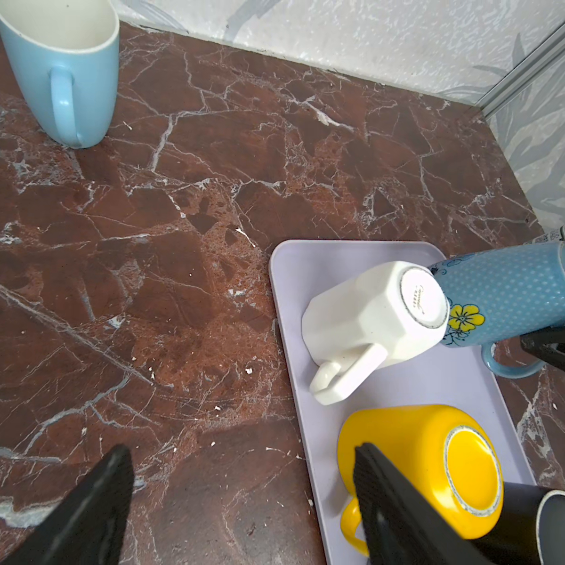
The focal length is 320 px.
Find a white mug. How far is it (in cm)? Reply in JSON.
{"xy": [375, 320], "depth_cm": 24.2}
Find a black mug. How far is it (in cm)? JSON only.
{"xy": [545, 530], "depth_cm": 22.0}
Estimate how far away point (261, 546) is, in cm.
24.6
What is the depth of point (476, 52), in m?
0.596
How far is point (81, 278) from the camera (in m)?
0.270
